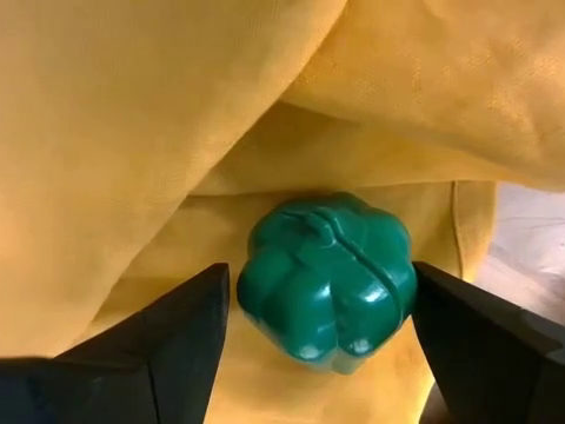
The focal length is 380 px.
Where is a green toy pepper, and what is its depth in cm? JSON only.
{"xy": [328, 280], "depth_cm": 8.7}
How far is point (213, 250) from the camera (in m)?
0.126
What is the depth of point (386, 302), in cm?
8.7
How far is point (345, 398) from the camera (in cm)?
13.0
